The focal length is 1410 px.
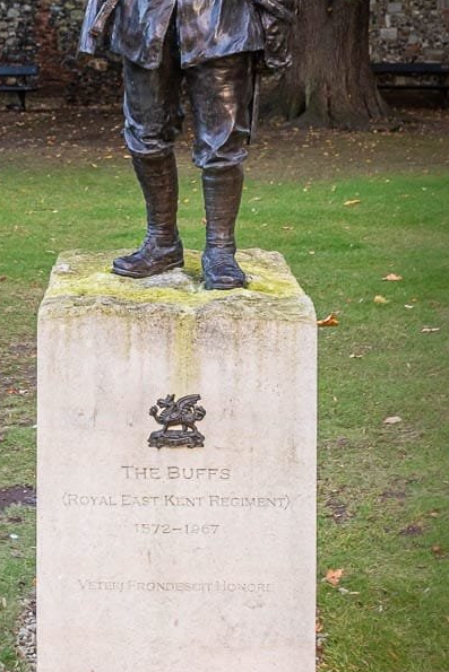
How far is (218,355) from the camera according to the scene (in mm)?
4597

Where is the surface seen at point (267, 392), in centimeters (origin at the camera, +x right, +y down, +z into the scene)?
(14, 18, 462)

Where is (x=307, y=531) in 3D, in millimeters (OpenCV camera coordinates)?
(275, 652, 4750)

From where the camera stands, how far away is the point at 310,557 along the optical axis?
4778 millimetres

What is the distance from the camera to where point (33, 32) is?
24.5 metres

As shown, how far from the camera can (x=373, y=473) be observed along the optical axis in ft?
24.0

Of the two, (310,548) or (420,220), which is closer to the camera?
(310,548)

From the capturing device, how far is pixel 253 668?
4857mm

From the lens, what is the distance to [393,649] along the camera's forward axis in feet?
17.9

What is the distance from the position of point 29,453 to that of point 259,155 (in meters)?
11.1

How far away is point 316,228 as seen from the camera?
43.9 feet

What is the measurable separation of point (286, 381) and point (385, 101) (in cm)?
1861

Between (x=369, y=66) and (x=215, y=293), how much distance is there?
54.6ft

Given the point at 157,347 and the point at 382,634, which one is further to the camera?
the point at 382,634

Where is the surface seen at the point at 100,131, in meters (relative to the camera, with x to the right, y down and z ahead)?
(-1.90, -3.13, 21.38)

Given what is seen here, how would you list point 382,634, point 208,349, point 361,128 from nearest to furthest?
point 208,349 < point 382,634 < point 361,128

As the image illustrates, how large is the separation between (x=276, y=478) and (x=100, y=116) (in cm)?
1897

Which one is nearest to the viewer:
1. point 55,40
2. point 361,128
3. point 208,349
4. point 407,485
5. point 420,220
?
point 208,349

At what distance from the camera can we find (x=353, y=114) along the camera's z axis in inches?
797

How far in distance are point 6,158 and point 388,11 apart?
383 inches

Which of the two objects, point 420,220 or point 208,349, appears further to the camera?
point 420,220

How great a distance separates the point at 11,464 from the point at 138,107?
3015 mm

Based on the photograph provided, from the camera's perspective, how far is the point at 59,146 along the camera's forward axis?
782 inches
